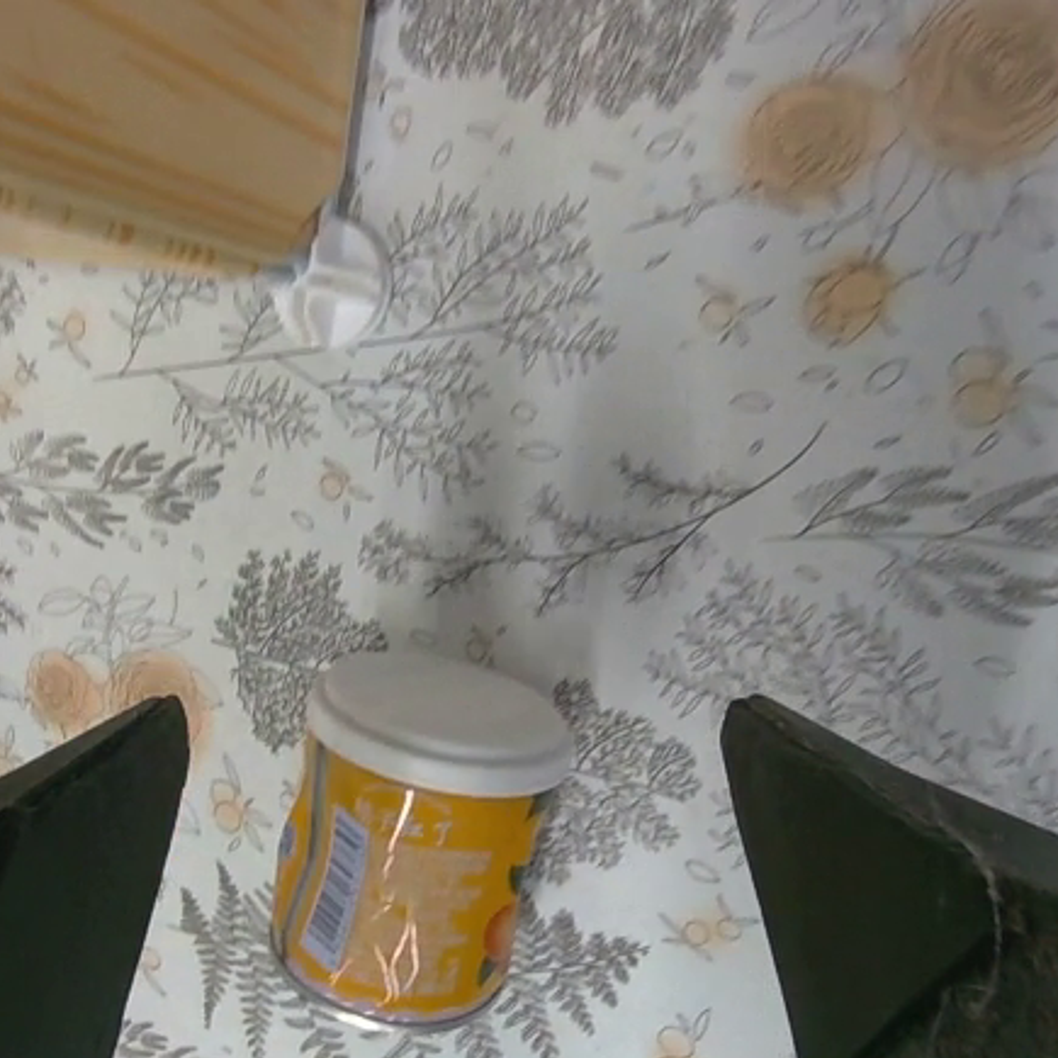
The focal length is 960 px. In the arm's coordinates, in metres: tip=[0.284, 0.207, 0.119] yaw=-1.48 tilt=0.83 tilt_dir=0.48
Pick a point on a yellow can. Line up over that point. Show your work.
Yellow can: at (439, 760)
Where the gripper would land: (624, 618)
Gap right in the image: about -0.025 m
Gap up in the image: about -0.025 m
Image right, in the arm's axes = (cos(yaw), sin(yaw)) = (cos(-1.48), sin(-1.48)) = (0.091, -0.996)
Image up, in the arm's axes = (-sin(yaw), cos(yaw)) = (0.996, 0.091)
Move = gap right * image right + gap up * image up = -0.025 * (0.091, -0.996) + (-0.025) * (0.996, 0.091) = (-0.027, 0.023) m
Target = tip + move = (0.284, 0.207) + (-0.027, 0.023) = (0.257, 0.230) m
Distance to move = sqrt((-0.027)^2 + 0.023^2) = 0.035 m
Lined up already (within 0.02 m)? 0.035 >= 0.02, so no
